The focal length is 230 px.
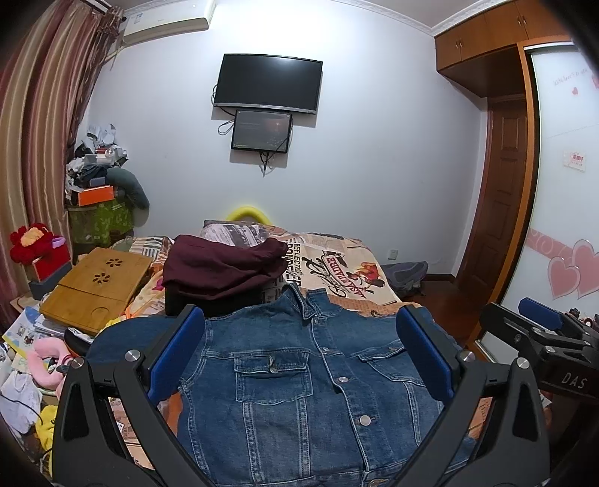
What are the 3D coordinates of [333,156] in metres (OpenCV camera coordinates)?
(0.241, -0.620, 1.590)

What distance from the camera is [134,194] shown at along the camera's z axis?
4.429 ft

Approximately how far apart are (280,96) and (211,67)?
0.609 m

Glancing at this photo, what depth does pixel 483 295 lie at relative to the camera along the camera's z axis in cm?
156.1

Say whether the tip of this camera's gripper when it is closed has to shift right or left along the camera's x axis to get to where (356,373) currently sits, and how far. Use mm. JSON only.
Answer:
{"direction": "right", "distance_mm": 95}

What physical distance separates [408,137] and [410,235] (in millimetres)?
848

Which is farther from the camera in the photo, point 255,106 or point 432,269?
point 432,269

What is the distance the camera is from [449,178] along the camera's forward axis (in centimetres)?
173.1

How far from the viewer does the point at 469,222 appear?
1.858 m

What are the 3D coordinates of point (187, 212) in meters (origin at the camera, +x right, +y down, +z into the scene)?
(-0.871, -0.216, 1.611)

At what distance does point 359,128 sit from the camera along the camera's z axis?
60.30 inches

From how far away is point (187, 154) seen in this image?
146.7 cm

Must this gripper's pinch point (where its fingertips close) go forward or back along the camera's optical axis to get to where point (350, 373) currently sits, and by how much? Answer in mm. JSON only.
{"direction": "forward", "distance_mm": 201}

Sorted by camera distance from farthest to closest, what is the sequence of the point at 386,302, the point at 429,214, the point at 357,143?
the point at 429,214 → the point at 357,143 → the point at 386,302

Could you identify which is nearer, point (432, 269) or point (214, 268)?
point (214, 268)

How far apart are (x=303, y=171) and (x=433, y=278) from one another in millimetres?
1696

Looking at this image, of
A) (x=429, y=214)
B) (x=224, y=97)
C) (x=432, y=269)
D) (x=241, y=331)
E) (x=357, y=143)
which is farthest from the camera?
(x=432, y=269)

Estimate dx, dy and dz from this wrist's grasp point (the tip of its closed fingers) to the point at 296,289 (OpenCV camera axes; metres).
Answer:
(-0.008, 0.077, 0.390)

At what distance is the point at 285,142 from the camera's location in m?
1.454

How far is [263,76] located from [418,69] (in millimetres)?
1322

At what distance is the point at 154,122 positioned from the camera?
1.333 metres

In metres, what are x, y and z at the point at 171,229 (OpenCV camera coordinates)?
(-1.033, -0.091, 1.637)

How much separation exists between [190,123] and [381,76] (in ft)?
4.928

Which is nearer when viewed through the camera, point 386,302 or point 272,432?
point 272,432

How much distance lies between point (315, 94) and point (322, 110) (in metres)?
0.139

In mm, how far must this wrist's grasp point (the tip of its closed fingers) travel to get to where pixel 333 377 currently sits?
271

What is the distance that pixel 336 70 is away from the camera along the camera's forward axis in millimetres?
1353
